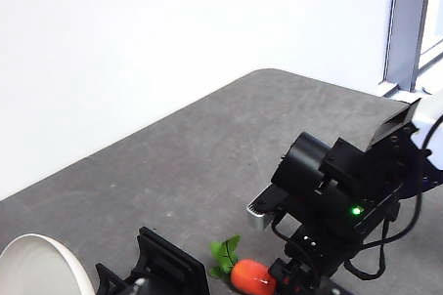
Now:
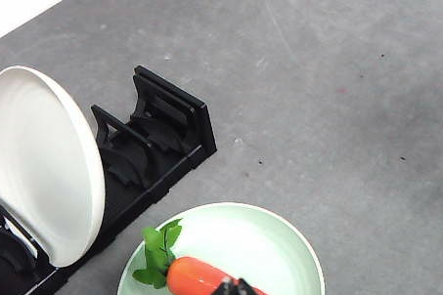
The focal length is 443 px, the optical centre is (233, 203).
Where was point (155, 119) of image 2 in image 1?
[155, 275]
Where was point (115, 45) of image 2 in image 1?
[122, 202]
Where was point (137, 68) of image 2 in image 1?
[141, 229]
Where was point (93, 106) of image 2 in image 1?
[97, 264]
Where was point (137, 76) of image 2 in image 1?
[140, 236]
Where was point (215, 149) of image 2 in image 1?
out of view
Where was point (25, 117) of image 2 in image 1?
[33, 276]
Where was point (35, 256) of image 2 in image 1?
out of view
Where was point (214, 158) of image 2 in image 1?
out of view
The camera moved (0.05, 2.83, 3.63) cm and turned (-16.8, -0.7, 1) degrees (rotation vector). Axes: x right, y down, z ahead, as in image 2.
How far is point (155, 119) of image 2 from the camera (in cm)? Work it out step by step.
Same point in image 1: (155, 275)
Lens distortion: small
With the camera's turn undone = (155, 275) rotated by (16.8, 0.7, -1) degrees = (161, 145)
Parallax in y = 145 - 119 = 26 px
Pixels from centre = 145 - 203 = -58 px
Depth = (focal length * move down - pixels from centre * move ahead) / parallax = (443 * 2.83 - (-58) * 3.63) / 26 = (1253.69 - (-210.54)) / 26 = 1464.23 / 26 = 56.3 cm
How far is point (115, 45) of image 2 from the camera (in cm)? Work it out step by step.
Same point in image 1: (122, 202)
Lens distortion: small
With the camera's turn undone = (122, 202) rotated by (16.8, 0.7, -1) degrees = (122, 70)
Parallax in y = 70 - 45 = 25 px
Pixels from centre = 70 - 203 = -133 px
Depth = (focal length * move down - pixels from centre * move ahead) / parallax = (443 * 2.83 - (-133) * 3.63) / 25 = (1253.69 - (-482.79)) / 25 = 1736.48 / 25 = 69.5 cm
